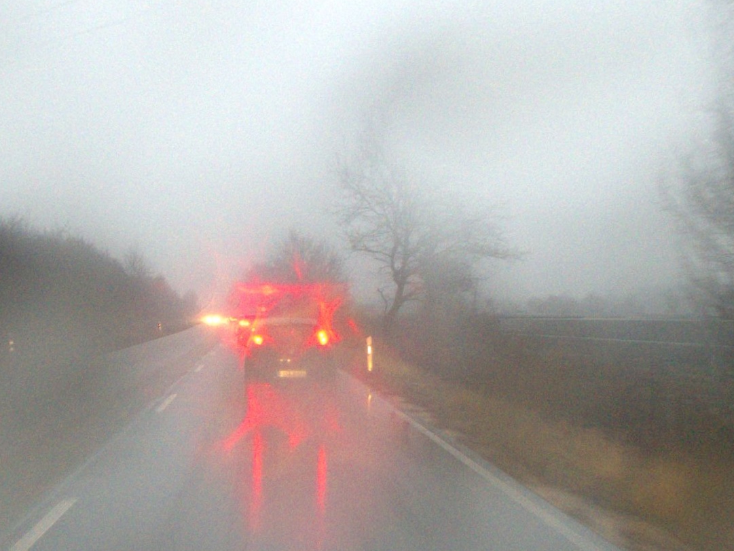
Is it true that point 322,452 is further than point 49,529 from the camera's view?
Yes

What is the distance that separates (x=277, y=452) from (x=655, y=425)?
7.18 meters

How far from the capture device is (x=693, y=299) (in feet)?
58.0

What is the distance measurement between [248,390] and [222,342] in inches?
1134

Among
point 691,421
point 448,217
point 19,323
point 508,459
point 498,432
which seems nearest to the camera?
point 508,459

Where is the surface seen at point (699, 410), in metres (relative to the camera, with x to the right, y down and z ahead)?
(6.07, 2.35, 20.36)

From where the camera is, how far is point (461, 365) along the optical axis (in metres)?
32.4

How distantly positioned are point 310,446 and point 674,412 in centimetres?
698

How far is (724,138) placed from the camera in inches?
637

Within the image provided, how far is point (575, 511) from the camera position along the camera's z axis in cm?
905

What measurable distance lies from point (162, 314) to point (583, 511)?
7054 cm

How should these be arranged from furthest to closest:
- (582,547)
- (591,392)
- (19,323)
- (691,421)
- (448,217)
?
(448,217) → (19,323) → (591,392) → (691,421) → (582,547)

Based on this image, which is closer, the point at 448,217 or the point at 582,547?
the point at 582,547

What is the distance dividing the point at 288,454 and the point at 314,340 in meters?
1.90

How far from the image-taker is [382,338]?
1147 inches

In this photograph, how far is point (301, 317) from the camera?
1898 centimetres

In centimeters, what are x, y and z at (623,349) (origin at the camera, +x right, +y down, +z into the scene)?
(510, 141, 2214)

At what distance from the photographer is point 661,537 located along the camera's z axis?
820 centimetres

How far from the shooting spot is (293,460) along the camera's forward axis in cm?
1848

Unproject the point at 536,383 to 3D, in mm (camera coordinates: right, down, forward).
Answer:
(3641, 2236, 23909)

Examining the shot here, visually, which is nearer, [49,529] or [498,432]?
[49,529]

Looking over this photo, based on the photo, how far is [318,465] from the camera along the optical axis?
18.5 metres

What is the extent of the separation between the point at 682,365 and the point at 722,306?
449cm
